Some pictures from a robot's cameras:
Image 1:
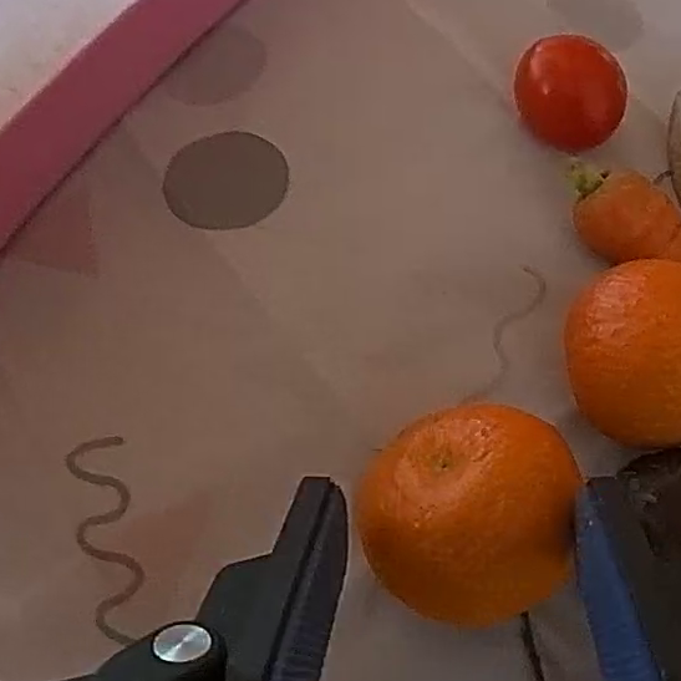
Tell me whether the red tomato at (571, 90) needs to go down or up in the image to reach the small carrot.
down

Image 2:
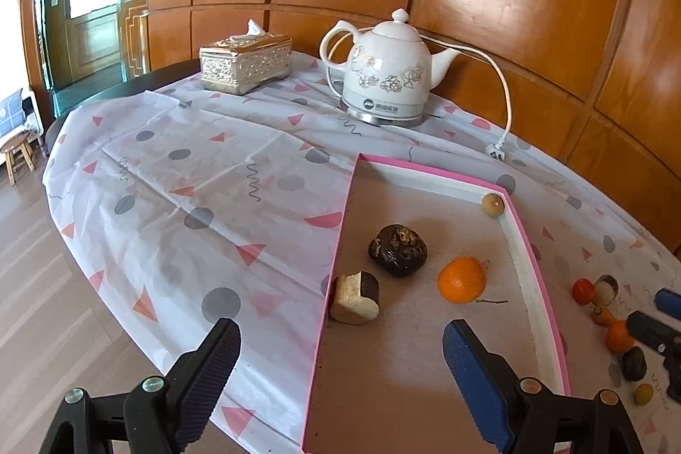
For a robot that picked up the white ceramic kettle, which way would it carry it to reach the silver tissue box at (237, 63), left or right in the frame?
left

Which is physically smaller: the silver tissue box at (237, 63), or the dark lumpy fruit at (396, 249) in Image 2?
dark lumpy fruit

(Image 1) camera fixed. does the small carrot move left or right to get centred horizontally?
left

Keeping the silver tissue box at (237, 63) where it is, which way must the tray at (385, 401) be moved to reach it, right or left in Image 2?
left

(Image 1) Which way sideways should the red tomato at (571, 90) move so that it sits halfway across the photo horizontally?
left

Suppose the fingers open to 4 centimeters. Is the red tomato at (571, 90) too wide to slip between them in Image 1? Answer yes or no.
No

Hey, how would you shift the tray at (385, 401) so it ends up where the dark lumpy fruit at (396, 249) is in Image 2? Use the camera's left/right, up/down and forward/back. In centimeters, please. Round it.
right 2; up 10; forward 7

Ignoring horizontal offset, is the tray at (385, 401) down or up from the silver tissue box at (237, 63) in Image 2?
down

